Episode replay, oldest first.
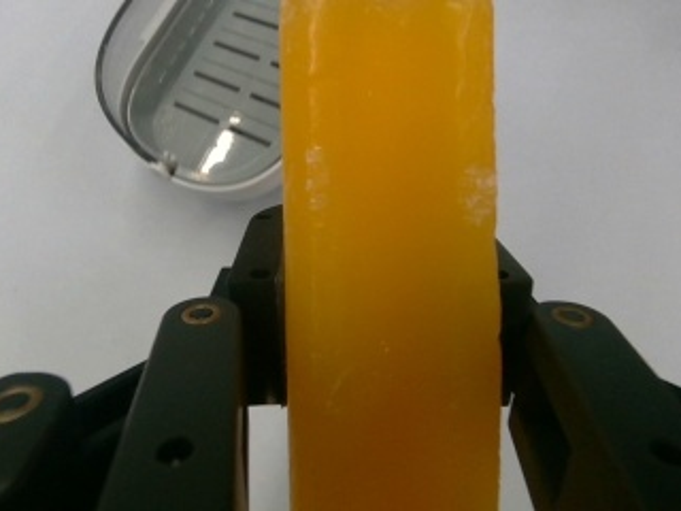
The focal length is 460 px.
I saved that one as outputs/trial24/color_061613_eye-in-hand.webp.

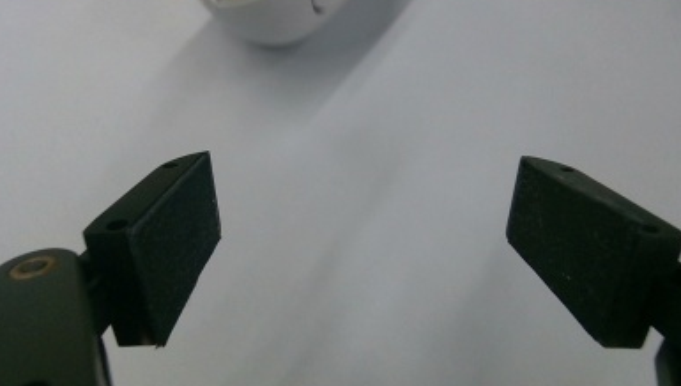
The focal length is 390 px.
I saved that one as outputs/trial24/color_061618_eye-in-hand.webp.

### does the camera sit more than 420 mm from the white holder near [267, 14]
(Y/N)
N

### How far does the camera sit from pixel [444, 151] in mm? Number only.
203

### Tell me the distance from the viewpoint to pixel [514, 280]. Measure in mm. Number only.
185

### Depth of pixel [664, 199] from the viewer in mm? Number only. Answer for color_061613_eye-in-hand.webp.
228

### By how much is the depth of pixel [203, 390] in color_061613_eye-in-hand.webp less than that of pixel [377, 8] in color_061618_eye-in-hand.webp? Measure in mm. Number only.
170

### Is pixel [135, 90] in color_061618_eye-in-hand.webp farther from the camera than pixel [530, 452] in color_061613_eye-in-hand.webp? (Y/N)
Y

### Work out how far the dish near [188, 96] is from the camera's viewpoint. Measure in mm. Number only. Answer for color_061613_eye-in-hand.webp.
194

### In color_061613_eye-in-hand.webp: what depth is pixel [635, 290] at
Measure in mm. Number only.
221

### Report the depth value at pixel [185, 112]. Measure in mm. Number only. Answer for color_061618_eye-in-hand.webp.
217

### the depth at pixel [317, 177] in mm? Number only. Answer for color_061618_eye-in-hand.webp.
203

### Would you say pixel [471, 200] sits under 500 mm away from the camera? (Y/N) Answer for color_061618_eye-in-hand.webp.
Y

